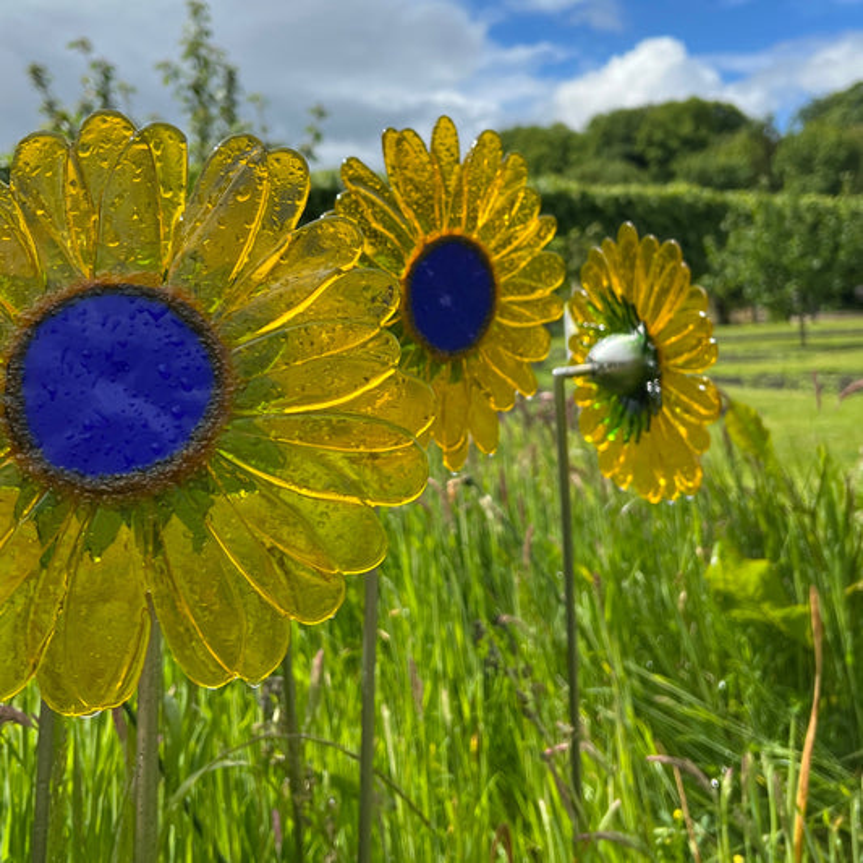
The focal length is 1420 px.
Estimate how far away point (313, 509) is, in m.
0.766
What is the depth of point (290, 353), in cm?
76.1
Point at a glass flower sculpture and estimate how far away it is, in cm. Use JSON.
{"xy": [462, 272], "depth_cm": 98.6}
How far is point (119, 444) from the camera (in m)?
0.730
